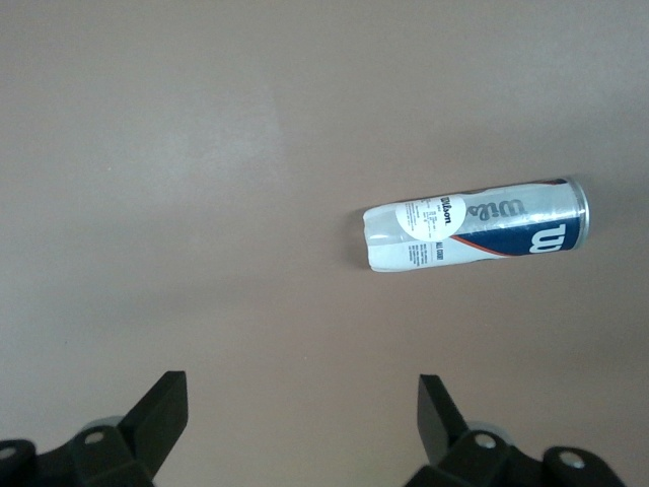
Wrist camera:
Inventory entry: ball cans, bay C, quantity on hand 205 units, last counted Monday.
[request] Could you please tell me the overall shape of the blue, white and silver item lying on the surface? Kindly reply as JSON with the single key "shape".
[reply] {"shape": "cylinder"}
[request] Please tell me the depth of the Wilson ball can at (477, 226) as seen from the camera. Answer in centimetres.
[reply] Its depth is about 38.7cm.
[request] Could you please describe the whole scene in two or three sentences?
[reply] A blue, white and silver can with Wilson lettering lies on its side on a plain, greyish-beige surface. Two black gripper jaws reach in from the bottom left and bottom right, and nothing is held between them.
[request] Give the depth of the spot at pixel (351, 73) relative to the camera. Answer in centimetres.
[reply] Looks like 43.0cm.
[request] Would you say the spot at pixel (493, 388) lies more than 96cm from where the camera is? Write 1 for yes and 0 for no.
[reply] 0
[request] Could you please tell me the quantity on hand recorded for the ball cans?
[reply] The recorded quantity on hand is 205 units.
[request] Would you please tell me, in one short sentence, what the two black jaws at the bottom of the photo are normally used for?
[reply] They are normally used for gripping and holding objects.
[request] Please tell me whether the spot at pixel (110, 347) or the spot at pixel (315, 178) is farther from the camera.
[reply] Farther: the spot at pixel (110, 347)
